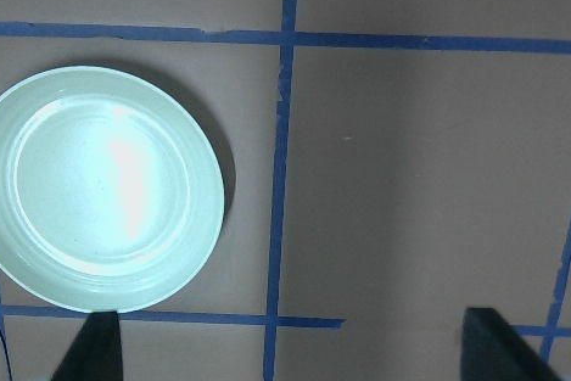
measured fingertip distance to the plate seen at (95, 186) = 31.7 centimeters.
